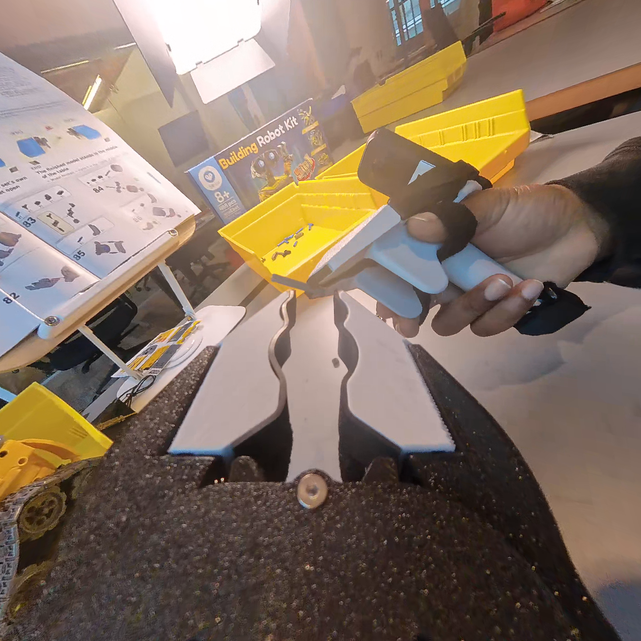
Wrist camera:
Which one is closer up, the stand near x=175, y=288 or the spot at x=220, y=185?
The stand near x=175, y=288
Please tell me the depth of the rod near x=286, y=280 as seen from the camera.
145 mm
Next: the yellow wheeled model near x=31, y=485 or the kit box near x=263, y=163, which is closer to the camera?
The yellow wheeled model
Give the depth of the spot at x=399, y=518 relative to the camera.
48 mm
